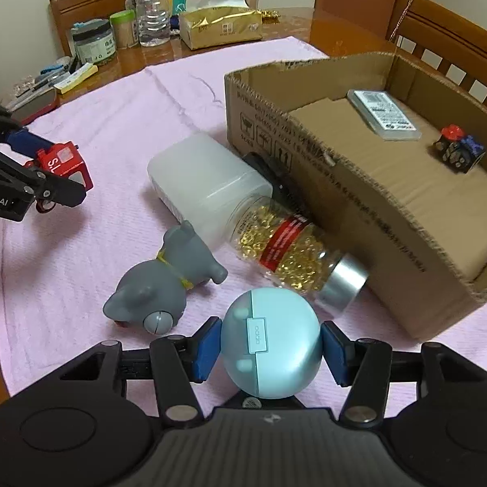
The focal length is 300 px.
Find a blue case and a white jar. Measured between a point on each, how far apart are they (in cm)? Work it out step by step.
Blue case: at (270, 342), depth ~ 12.2 cm
White jar: at (205, 179), depth ~ 20.6 cm
Offset in the image plane ~ 10.1 cm
Depth offset = 20.6 - 12.2 = 8.4 cm
Straight-line distance = sqrt(offset in the image plane**2 + depth offset**2) = sqrt(10.1**2 + 8.4**2) = 13.1 cm
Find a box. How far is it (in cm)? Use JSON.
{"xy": [384, 220], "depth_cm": 16.3}
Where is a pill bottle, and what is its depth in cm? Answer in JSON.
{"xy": [290, 253], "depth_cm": 18.0}
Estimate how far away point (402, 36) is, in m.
0.649
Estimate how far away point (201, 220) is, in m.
0.192
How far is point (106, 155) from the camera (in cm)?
27.4
